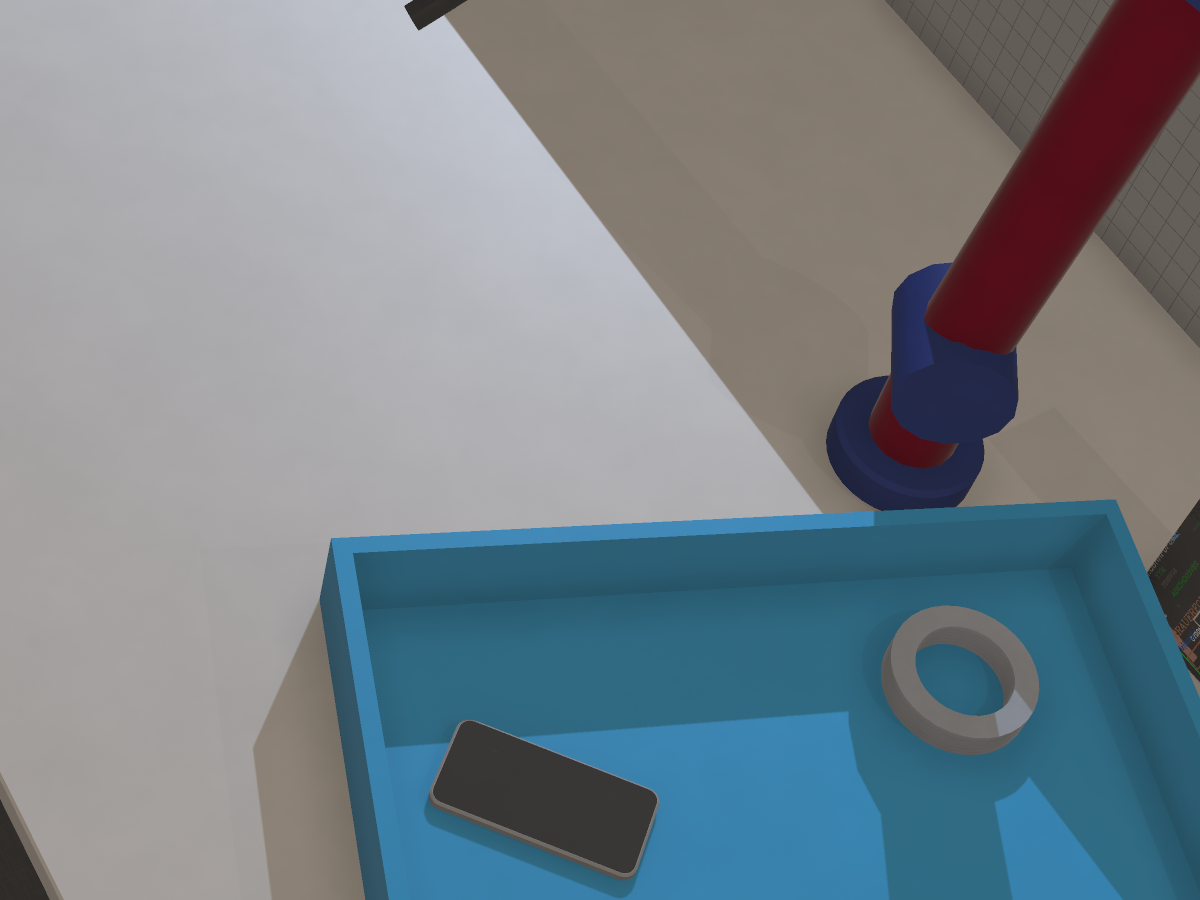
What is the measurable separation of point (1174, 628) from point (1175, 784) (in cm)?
14.3

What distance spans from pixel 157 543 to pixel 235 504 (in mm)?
66

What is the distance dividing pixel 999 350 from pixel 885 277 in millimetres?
292

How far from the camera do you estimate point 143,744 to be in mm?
1406

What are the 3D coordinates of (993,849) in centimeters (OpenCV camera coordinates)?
(27.5, 27.9, 149.0)

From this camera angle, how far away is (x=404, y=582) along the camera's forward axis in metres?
1.49

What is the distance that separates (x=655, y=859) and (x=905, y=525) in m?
0.32

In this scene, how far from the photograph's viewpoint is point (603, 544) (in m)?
1.50

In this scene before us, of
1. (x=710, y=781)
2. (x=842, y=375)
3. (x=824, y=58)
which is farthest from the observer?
(x=824, y=58)

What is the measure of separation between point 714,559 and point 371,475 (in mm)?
262

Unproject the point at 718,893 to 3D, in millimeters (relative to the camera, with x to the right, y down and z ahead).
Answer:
(79, 296, 1424)

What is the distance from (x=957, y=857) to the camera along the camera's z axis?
148.0 centimetres

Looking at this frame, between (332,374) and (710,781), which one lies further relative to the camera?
(332,374)

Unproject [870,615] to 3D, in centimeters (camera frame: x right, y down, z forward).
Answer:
(20.2, 12.4, 159.4)

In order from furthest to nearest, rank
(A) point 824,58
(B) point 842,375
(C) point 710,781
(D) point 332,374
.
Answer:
1. (A) point 824,58
2. (B) point 842,375
3. (D) point 332,374
4. (C) point 710,781

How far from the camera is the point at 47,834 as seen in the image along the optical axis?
1.35 m

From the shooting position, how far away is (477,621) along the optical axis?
4.977ft

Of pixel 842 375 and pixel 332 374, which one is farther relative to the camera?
pixel 842 375

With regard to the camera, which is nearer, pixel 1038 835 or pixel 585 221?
pixel 1038 835

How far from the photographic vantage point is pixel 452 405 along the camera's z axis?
5.371 feet

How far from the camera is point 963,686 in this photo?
1.57 m

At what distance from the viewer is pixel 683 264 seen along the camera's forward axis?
178.2 cm

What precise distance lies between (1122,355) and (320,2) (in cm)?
76.5
